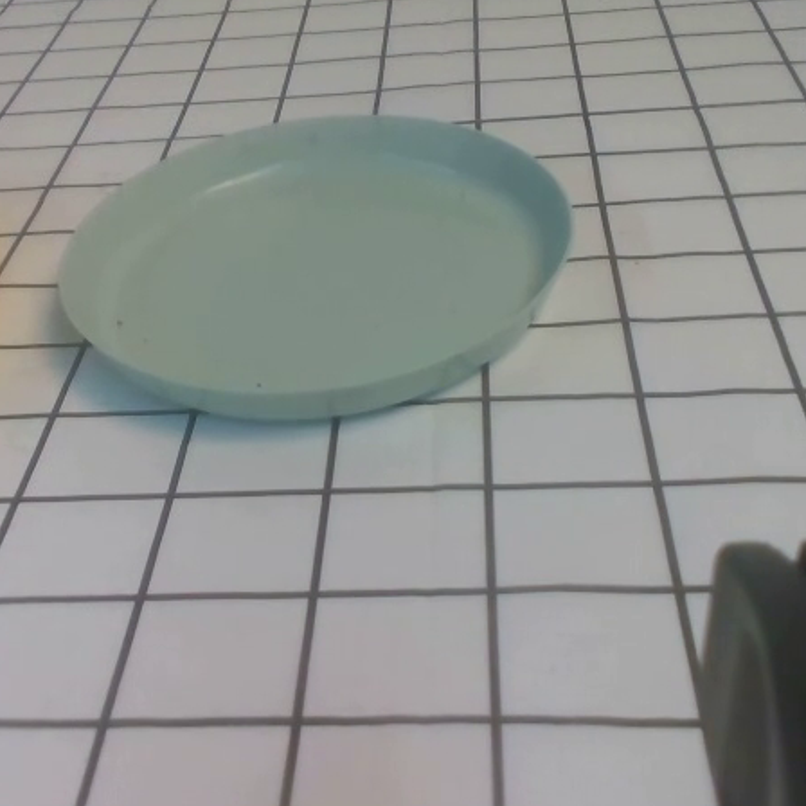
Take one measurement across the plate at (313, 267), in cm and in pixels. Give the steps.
Physical size ≈ 18.4 cm
Edge pixels: (62, 298), (570, 238)
Apparent size = √((570 − 62)² + (298 − 238)²) = 512 px
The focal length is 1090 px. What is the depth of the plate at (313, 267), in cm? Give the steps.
Distance from the camera = focal length × physical size / apparent size = 1090 × 18.4 / 512 = 39.2 cm
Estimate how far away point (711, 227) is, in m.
0.424
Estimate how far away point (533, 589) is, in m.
0.294
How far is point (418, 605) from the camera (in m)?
0.293
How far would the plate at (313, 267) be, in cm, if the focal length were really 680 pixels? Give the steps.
Distance from the camera = focal length × physical size / apparent size = 680 × 18.4 / 512 = 24.4 cm
